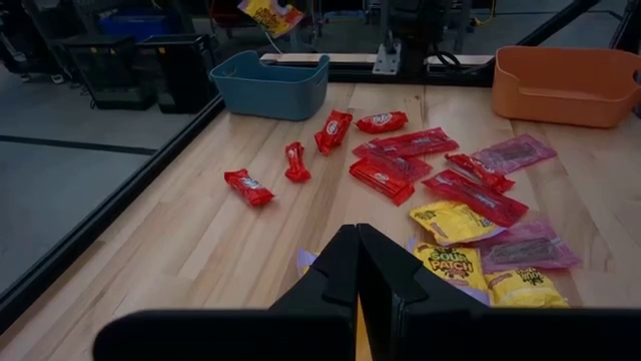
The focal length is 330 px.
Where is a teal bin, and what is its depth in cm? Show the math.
Location: (276, 91)
Endpoints: (215, 82), (326, 89)
Size in the image = sqrt((326 - 215)**2 + (89 - 82)**2) = 111 px
Actual size ~ 19.9 cm
Distance from the camera = focal length * actual size / size in the image = 330 * 19.9 / 111 = 59.2 cm
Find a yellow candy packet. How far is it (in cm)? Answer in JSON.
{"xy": [276, 18], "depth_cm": 49.3}
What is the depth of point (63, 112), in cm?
265.9
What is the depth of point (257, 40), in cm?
345.4
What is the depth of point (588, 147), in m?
0.47
